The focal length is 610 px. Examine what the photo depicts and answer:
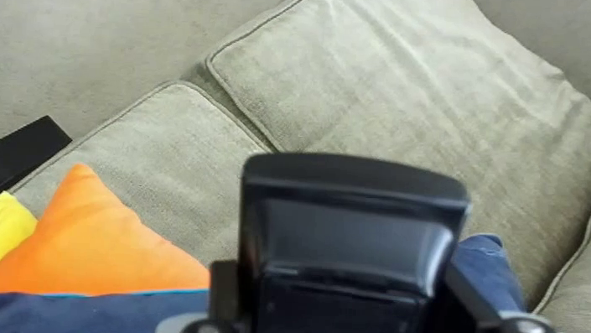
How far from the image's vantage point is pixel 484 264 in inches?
18.08

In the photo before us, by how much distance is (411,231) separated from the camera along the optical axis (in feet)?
0.462

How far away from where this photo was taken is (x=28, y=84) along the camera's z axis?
1.206 meters

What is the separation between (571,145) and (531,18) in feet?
0.859

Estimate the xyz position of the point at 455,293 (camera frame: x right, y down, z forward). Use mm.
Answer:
(37, 30, 147)

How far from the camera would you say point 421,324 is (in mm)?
148

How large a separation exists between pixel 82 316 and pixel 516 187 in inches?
30.24

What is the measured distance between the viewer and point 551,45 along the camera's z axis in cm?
118.6

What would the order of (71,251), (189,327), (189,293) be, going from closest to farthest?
(189,327) < (189,293) < (71,251)

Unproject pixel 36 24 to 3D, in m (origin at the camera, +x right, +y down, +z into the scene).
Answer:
(-0.551, -0.302, 1.284)

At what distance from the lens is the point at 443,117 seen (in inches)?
38.65

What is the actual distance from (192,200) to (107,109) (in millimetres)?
603

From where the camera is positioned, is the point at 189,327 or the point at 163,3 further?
the point at 163,3

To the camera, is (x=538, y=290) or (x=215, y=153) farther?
(x=538, y=290)

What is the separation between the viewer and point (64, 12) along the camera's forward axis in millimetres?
1330

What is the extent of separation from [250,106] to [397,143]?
22.3 cm

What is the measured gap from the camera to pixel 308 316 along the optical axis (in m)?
0.145

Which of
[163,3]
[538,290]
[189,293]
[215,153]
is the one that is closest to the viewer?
[189,293]

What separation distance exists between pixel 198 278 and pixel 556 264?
609 millimetres

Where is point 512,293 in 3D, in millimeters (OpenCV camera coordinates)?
(153, 91, 453)

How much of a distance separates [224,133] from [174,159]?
0.274ft

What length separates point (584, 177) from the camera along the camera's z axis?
103.3 cm

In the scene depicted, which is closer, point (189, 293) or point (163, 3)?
point (189, 293)
